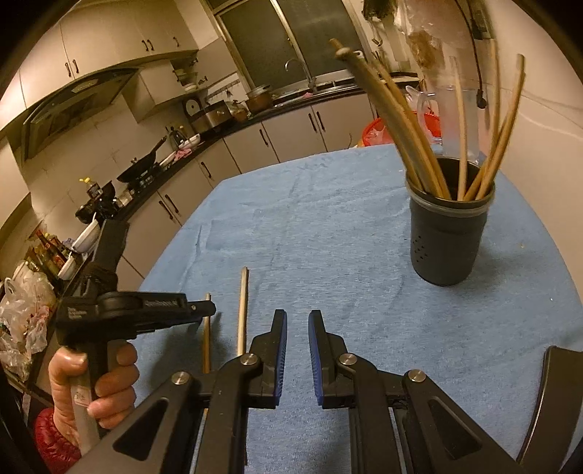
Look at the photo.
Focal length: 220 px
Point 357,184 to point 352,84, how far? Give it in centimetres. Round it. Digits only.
151

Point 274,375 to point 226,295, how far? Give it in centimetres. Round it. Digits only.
22

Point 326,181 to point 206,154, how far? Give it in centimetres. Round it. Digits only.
127

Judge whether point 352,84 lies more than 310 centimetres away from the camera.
no

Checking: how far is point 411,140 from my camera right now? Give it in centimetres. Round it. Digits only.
13

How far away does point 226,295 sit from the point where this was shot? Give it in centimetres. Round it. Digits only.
28

